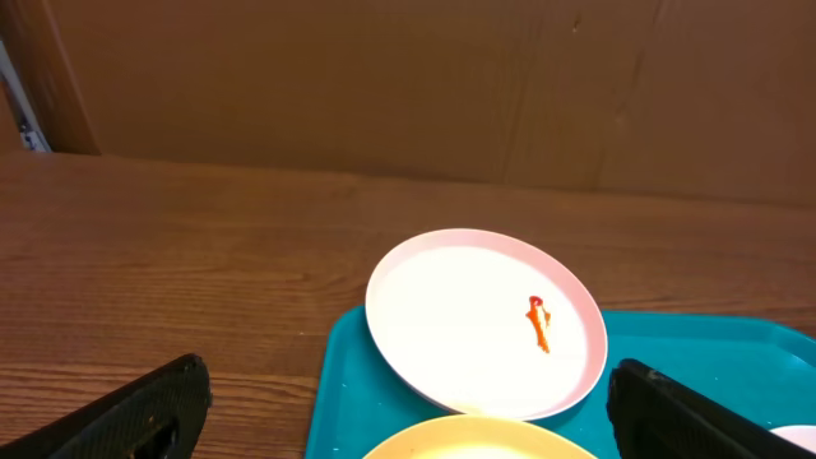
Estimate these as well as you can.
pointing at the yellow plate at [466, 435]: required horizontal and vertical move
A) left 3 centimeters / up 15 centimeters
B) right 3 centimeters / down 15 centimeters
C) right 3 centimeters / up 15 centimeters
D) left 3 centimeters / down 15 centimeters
B
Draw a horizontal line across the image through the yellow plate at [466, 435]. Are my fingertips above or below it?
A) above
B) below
A
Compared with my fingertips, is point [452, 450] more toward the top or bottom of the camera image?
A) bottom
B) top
A
